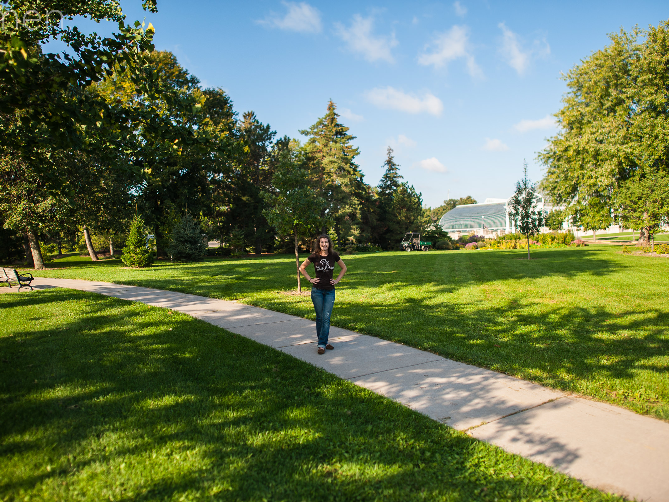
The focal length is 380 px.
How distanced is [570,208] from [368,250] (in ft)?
65.9

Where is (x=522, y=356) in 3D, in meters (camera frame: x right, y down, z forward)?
(2.66, 1.50, 5.52)

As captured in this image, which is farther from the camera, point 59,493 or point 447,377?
point 447,377

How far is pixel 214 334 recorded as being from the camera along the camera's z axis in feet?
21.0

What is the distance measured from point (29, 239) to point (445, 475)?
2743cm

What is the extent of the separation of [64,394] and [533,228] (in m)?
23.7

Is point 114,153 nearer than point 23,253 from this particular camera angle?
Yes

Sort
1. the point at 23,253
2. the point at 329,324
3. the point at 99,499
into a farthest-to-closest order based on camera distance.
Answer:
1. the point at 23,253
2. the point at 329,324
3. the point at 99,499

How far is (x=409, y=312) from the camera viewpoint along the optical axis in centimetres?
865

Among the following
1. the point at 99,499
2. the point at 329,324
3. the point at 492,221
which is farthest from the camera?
the point at 492,221

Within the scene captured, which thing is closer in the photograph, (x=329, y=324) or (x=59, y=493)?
(x=59, y=493)

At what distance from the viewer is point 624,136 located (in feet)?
82.4

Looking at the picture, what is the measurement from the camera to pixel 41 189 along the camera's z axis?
65.0ft

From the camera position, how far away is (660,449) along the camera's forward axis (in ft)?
10.3

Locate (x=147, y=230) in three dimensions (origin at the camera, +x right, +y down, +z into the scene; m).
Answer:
(-15.67, -1.72, 31.27)

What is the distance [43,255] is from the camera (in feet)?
112

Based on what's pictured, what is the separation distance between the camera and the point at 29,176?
19.5 m

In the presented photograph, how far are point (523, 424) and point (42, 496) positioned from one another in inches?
152

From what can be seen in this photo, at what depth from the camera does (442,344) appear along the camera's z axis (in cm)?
607

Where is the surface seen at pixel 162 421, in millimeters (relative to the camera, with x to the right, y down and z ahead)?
(-1566, 1549, 3396)

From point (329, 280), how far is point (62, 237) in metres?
39.4

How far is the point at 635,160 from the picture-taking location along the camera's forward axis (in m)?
25.1

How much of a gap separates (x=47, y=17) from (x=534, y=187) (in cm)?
2317
